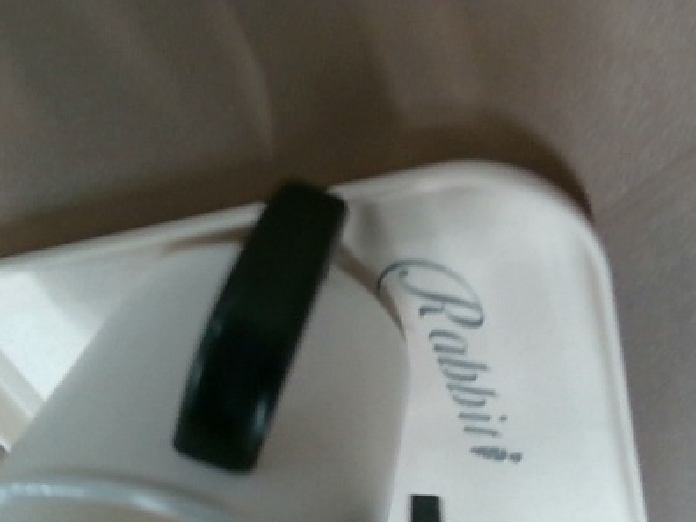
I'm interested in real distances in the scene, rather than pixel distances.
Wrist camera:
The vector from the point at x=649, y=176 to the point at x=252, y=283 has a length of 9.7 cm.
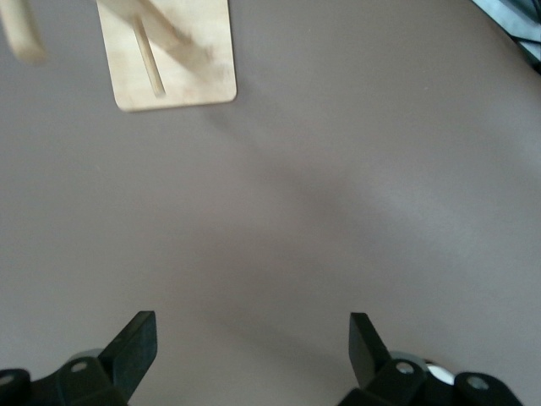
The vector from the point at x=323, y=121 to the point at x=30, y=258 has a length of 48.1 cm.
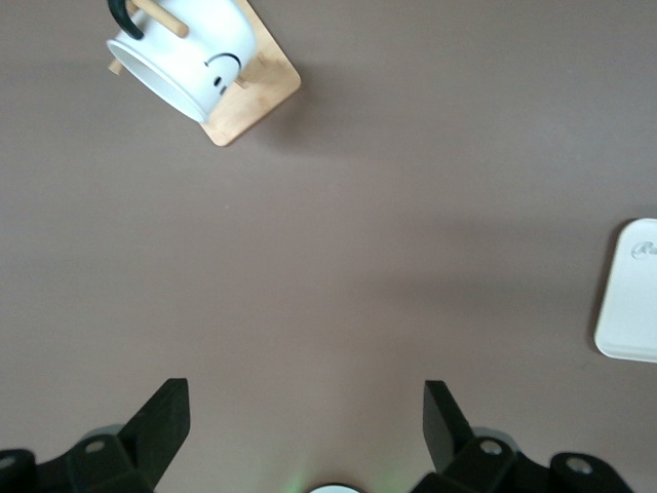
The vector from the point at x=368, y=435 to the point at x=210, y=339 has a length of 31.8 cm.
